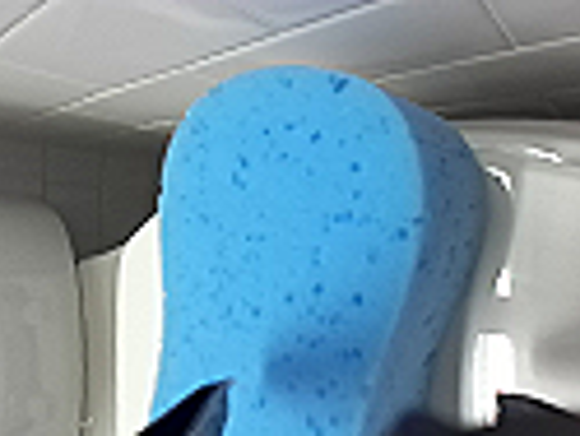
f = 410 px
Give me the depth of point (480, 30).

around 18.2 centimeters

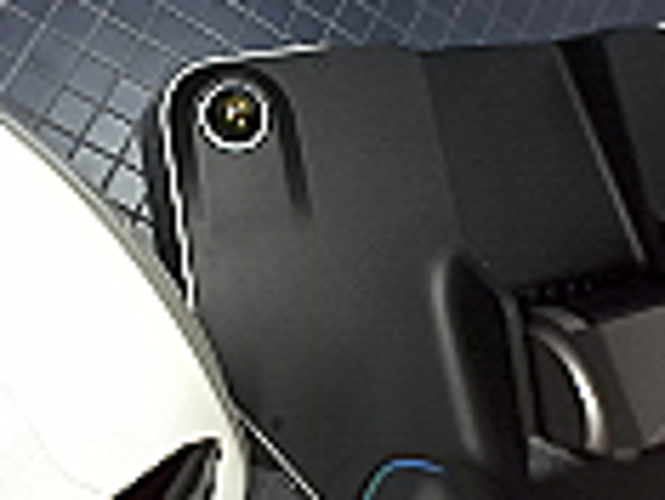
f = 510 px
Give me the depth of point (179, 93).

around 38.5 centimeters

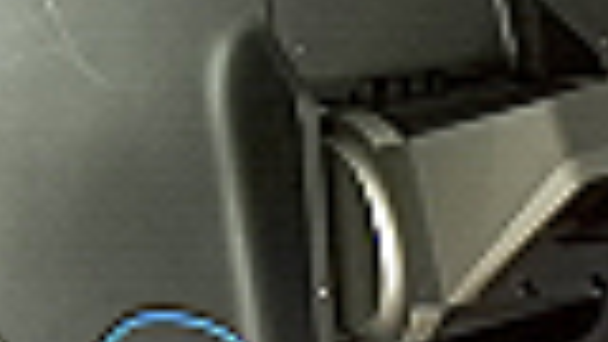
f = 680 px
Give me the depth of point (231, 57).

around 36.7 centimeters

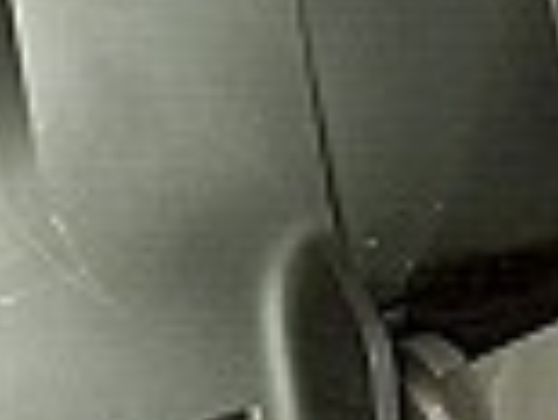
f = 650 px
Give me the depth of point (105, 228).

around 28.1 centimeters

